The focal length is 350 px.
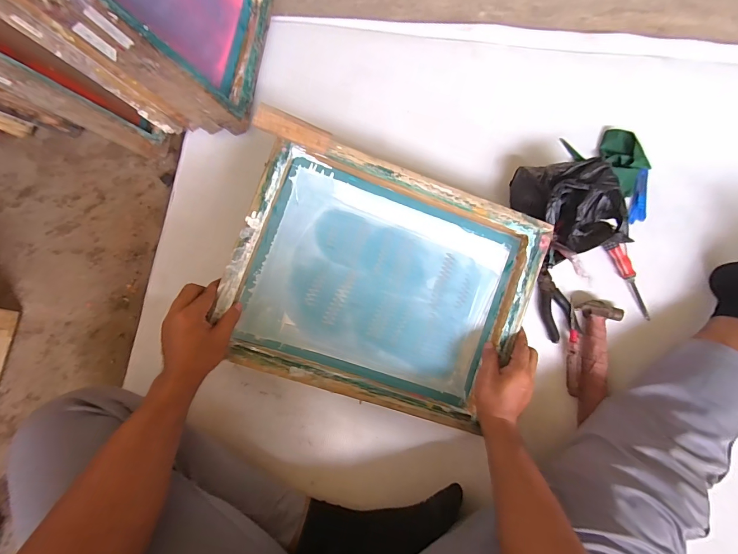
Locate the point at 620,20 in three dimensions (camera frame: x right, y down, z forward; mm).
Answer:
(589, -598, 821)

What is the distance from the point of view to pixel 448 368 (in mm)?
577

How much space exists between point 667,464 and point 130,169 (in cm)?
101.3

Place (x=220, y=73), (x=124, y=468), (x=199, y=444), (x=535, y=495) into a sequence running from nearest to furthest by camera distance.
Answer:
1. (x=124, y=468)
2. (x=535, y=495)
3. (x=199, y=444)
4. (x=220, y=73)

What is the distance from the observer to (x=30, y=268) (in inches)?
25.88

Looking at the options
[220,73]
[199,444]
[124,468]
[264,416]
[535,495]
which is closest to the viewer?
[124,468]

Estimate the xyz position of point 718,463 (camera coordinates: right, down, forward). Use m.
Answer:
(0.459, 0.245, 0.460)

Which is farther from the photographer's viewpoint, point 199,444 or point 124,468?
point 199,444

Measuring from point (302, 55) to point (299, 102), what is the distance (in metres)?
0.110

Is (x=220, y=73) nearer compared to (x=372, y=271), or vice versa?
(x=372, y=271)

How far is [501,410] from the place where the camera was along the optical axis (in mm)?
492

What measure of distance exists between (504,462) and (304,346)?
32.1 cm

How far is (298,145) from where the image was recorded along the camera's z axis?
512mm

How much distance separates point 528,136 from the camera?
72.1 cm

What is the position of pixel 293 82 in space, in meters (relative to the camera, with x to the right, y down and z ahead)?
(-0.156, -0.403, 0.727)

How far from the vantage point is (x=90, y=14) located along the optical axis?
0.477 meters

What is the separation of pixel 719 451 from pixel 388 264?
51.4 cm

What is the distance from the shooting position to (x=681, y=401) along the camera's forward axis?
515mm

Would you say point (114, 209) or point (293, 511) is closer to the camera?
point (293, 511)

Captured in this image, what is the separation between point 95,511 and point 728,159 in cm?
109.9

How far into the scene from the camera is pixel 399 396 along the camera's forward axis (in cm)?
53.2

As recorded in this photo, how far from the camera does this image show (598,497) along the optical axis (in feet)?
1.436
